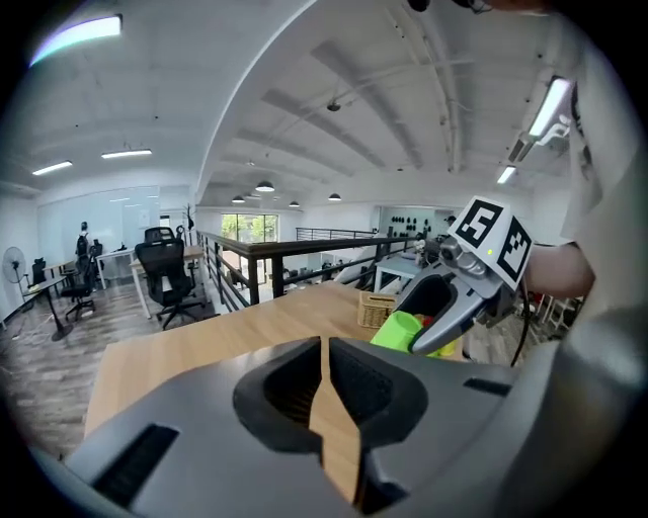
The z-distance from the camera to the green cup near (400, 333) is 0.16 m.
The distance from the camera to the spot at pixel (205, 220) is 5.20 m.
The distance from the spot at pixel (453, 354) to the green cup near (400, 333) is 0.46 m.
The direct distance between the spot at pixel (348, 206) and the spot at pixel (454, 265) works out to 6.95 m.
A straight line from the spot at pixel (205, 220) to the spot at pixel (367, 194) would be 6.75 m long.
Out of the spot at pixel (454, 265) and the spot at pixel (372, 190), closest to the camera is the spot at pixel (454, 265).
The distance separating the spot at pixel (372, 190) and the spot at pixel (448, 350) is roughly 6.54 m.
The image puts the spot at pixel (453, 354) at a depth of 0.37 m.
